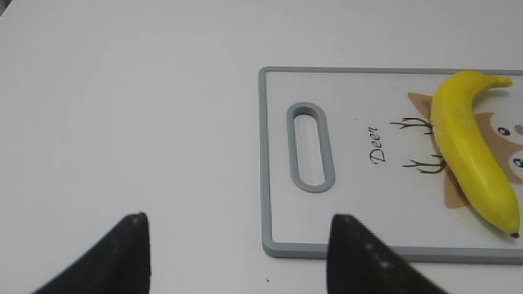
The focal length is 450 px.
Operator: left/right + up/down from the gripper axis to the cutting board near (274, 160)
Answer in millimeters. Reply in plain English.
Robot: The gripper should go 38 millimetres to the right and 109 millimetres down.
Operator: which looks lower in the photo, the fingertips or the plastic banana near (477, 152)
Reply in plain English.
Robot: The fingertips are lower in the photo.
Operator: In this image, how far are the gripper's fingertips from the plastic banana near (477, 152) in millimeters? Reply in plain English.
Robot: About 346 millimetres from the plastic banana near (477, 152).
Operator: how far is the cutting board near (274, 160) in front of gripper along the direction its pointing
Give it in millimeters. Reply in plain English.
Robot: Roughly 295 millimetres ahead of the tips.
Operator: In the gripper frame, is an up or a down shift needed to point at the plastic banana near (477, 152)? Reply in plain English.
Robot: Move down.
